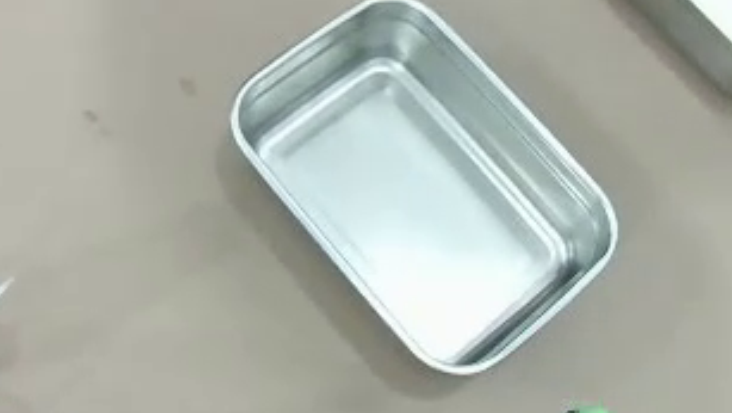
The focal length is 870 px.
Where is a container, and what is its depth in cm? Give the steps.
Location: (423, 175)
Edge pixels: (333, 258), (516, 98)
Size in the image = √((516 − 333)² + (258 − 98)²) = 243 px
Physical size ≈ 12.7 cm
Depth = focal length × physical size / size in the image = 870 × 12.7 / 243 = 45.5 cm
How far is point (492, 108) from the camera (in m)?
0.450
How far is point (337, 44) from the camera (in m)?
0.462
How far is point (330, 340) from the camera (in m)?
0.442
